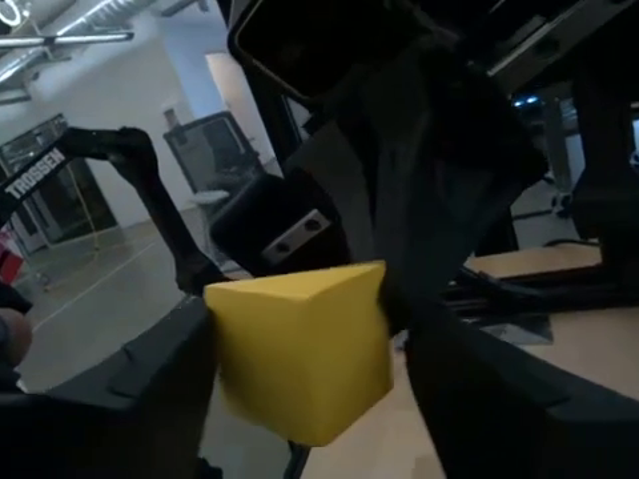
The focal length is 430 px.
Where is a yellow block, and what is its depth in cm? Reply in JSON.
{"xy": [306, 377], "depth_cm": 8.7}
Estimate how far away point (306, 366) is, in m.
0.087
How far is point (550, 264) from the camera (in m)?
0.628
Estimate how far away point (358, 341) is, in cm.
9.4
